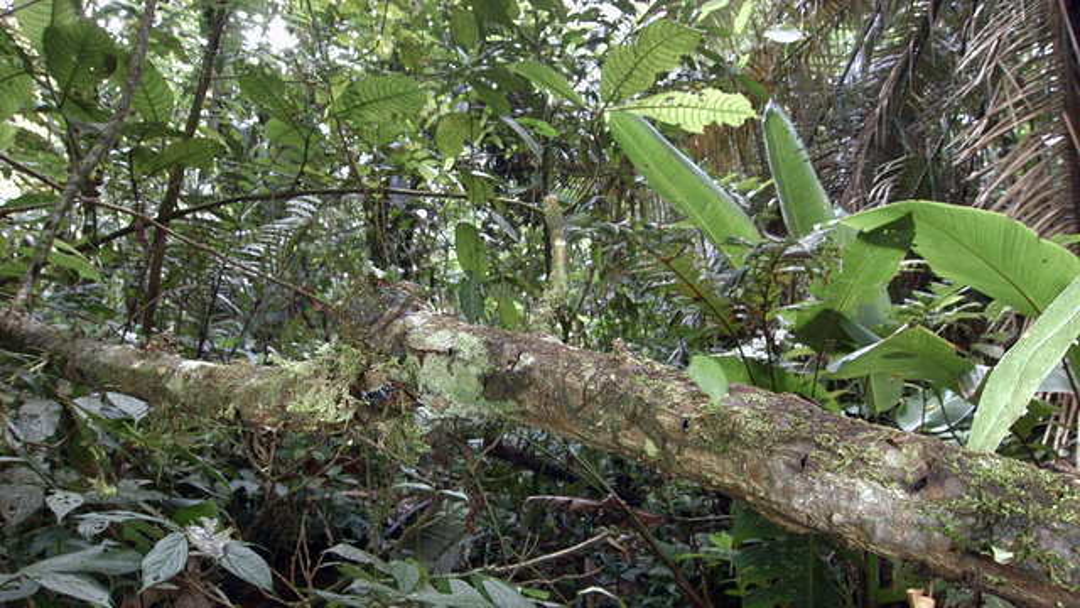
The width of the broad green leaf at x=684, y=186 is 0.4 feet.
